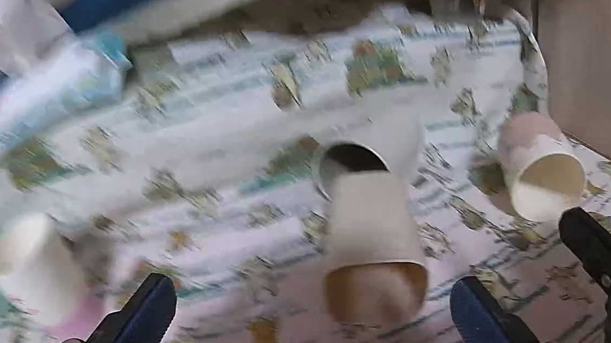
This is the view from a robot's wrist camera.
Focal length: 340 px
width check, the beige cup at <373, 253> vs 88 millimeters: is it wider Nope.
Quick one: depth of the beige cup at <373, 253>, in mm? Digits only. 195
